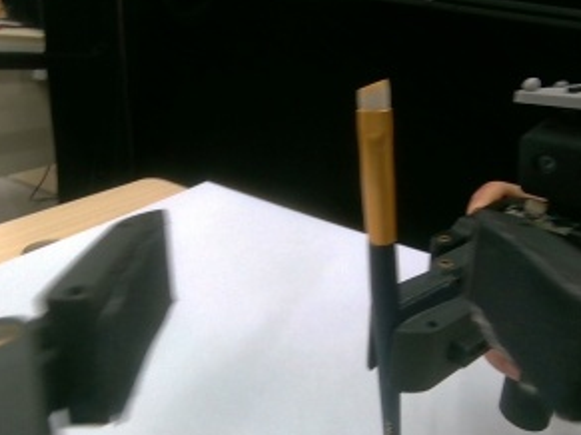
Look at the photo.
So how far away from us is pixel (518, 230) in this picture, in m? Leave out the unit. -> 0.088
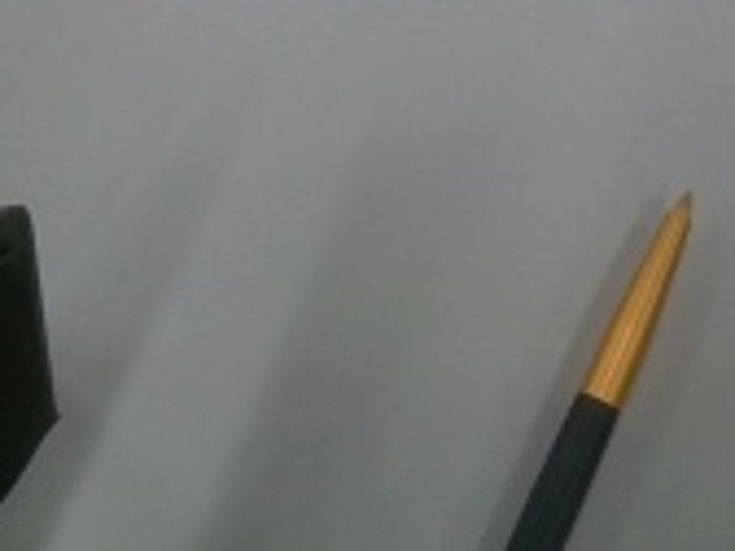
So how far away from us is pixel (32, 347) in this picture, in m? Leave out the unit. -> 0.091
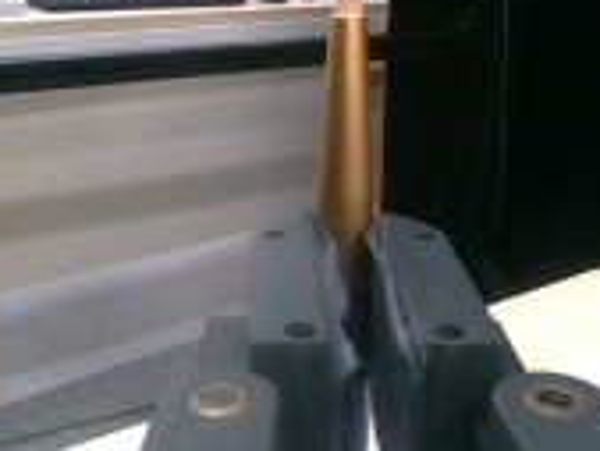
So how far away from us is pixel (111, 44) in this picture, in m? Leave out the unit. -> 1.229
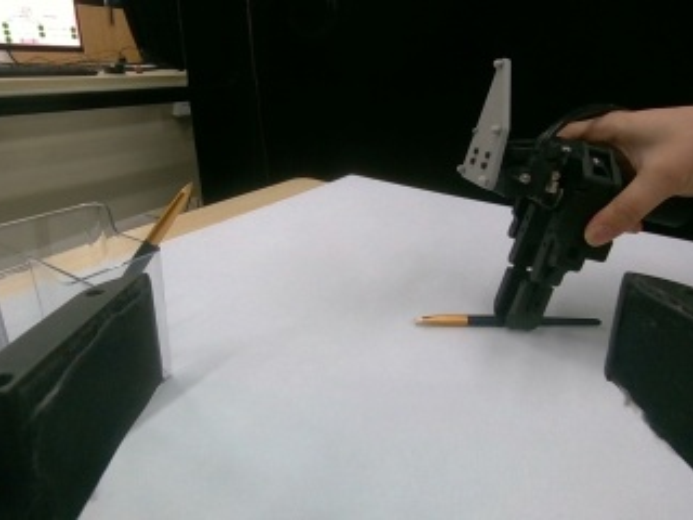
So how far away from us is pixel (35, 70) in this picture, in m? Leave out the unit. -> 1.539
